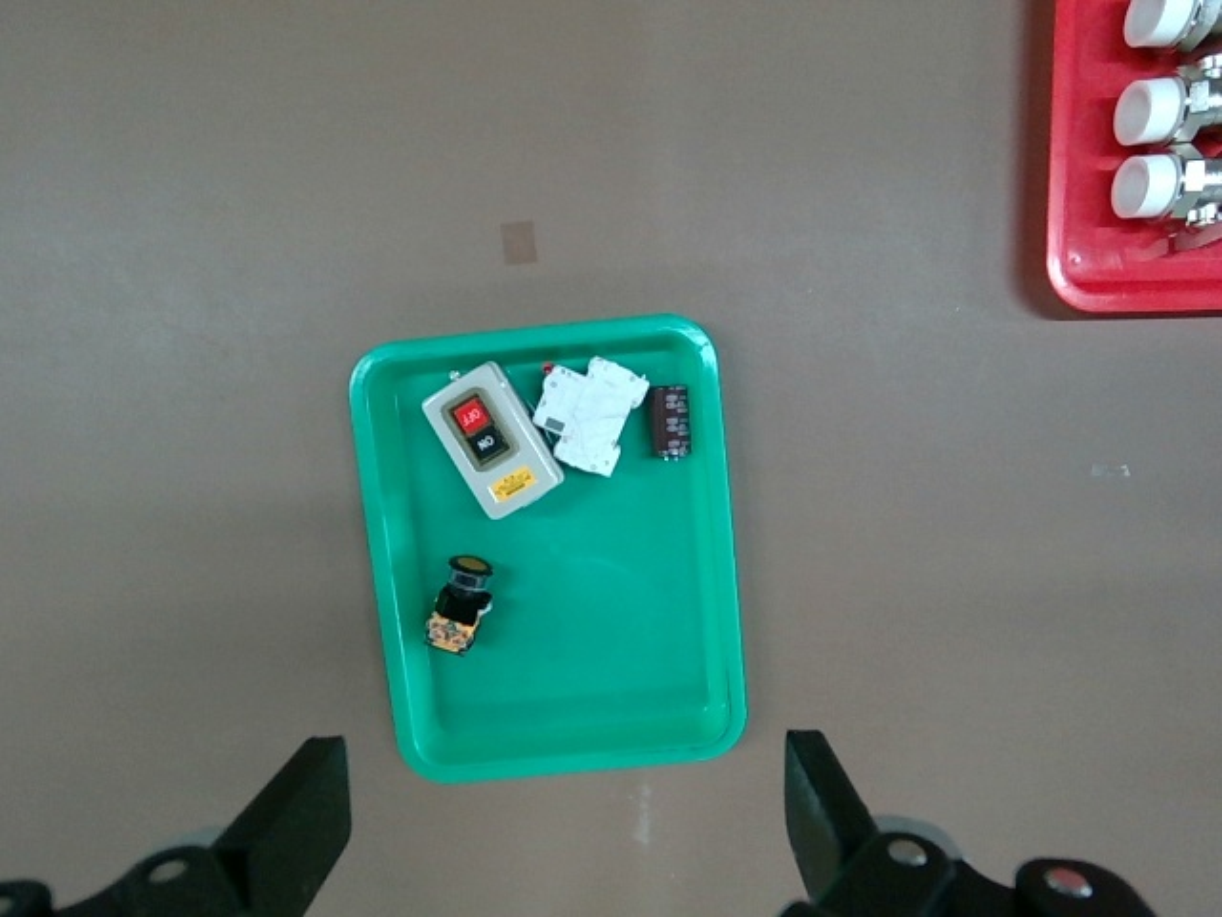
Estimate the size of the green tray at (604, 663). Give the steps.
True span ≈ 33.0 cm
Opposite edges: (529, 330), (572, 771)
Span in pixels = √((572 − 529)² + (771 − 330)²) = 443 px
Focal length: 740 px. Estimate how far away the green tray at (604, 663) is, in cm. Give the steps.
Distance = focal length × true span / span in pixels = 740 × 33.0 / 443 = 55.1 cm
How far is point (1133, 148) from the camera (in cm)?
52.0
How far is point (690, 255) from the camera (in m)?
0.536
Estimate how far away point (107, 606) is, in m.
0.571
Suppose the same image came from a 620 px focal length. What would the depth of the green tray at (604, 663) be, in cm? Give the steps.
Distance = focal length × true span / span in pixels = 620 × 33.0 / 443 = 46.2 cm
